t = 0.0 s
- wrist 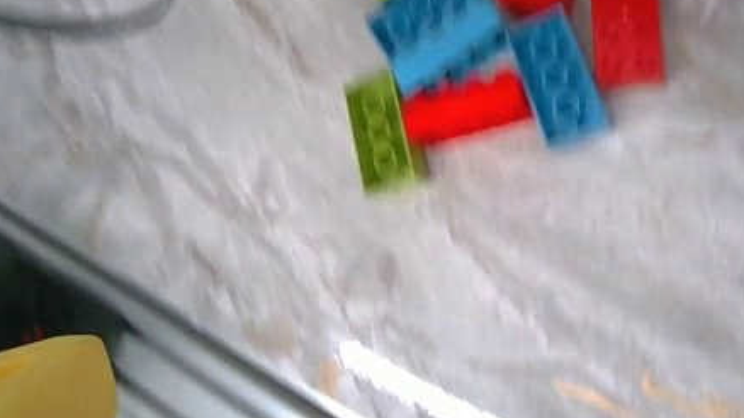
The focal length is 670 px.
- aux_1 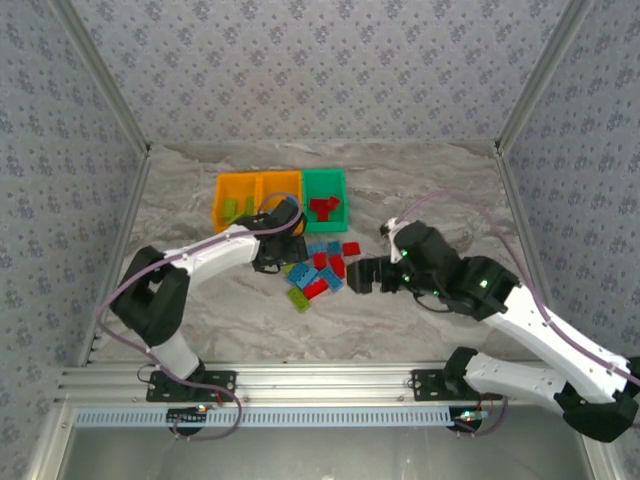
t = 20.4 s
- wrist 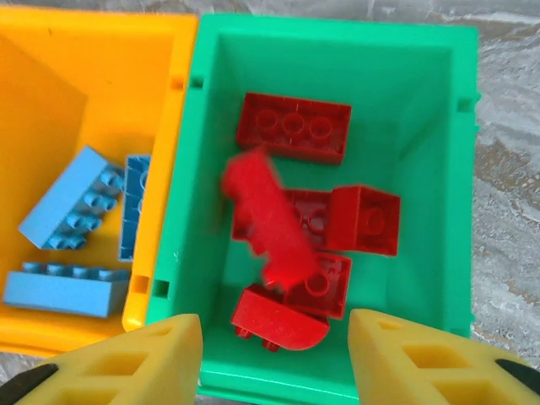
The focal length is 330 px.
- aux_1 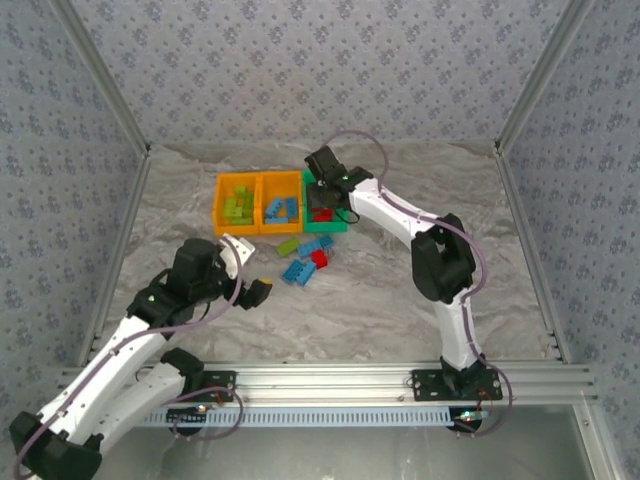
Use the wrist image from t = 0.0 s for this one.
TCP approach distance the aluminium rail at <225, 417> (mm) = 206
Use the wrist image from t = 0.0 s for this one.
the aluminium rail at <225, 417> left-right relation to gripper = left
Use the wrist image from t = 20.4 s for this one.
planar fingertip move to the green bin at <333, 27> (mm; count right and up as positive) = 26, 80
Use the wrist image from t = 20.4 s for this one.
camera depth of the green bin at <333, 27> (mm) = 141
